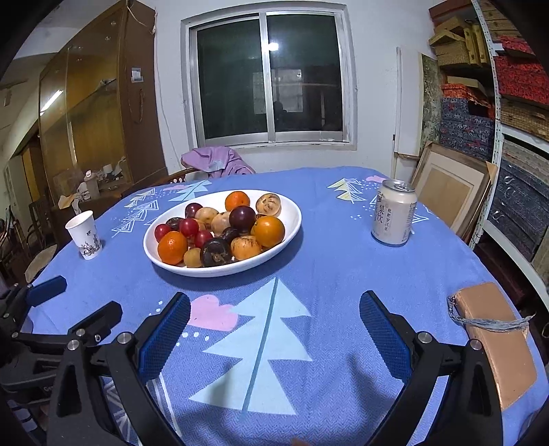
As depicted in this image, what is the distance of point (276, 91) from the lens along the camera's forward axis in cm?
124.1

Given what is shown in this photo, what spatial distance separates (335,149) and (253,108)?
25.99 inches

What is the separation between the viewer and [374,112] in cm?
114.7

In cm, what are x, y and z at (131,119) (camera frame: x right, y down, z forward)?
(-87.7, -69.9, 92.2)

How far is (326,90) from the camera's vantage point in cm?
121.6

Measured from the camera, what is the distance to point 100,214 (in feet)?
3.22

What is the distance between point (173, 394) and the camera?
129mm

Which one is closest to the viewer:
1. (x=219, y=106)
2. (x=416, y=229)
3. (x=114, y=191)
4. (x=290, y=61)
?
(x=416, y=229)

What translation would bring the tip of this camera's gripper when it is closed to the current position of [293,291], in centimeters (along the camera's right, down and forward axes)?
(1.9, 3.0, 10.9)

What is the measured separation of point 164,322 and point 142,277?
0.24 metres

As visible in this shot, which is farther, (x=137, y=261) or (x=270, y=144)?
(x=270, y=144)

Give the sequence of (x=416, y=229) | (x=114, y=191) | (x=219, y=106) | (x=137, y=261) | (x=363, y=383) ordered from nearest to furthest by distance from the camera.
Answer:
(x=363, y=383)
(x=137, y=261)
(x=416, y=229)
(x=114, y=191)
(x=219, y=106)

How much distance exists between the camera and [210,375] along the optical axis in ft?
0.50

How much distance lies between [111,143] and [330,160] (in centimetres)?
147.5

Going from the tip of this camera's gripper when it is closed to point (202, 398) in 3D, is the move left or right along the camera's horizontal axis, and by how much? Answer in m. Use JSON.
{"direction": "left", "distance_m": 0.063}

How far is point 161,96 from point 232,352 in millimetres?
1659

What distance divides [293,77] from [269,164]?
0.67 metres

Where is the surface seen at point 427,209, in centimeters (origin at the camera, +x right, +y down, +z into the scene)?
(34.1, -5.5, 38.4)

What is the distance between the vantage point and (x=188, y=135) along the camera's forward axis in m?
1.32

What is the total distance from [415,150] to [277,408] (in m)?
1.67

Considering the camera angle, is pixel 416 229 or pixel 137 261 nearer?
pixel 137 261

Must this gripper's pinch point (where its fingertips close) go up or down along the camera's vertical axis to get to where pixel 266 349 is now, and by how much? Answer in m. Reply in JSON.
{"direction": "down", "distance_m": 0.070}

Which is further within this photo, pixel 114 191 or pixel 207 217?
pixel 114 191

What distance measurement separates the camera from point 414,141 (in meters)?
1.18

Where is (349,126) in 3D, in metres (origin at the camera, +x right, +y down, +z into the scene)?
(0.525, -0.766, 1.307)

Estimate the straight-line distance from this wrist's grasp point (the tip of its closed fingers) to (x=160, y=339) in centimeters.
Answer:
7.7

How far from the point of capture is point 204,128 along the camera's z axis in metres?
1.42
